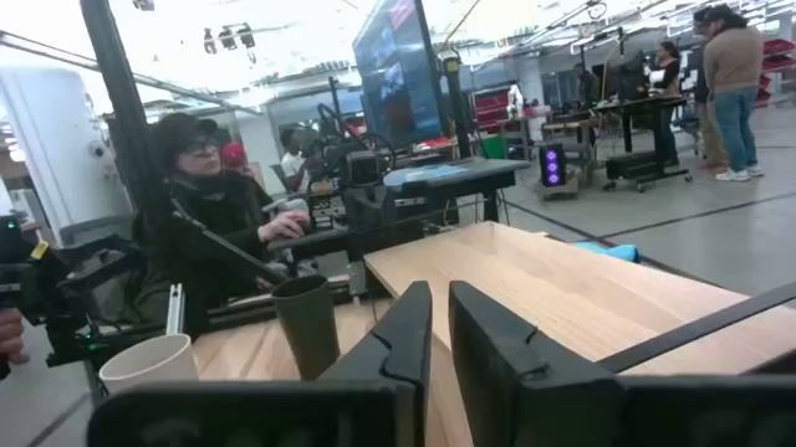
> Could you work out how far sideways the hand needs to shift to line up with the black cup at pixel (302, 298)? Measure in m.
0.132 to the left
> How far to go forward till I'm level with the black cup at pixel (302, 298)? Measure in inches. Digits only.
13.5
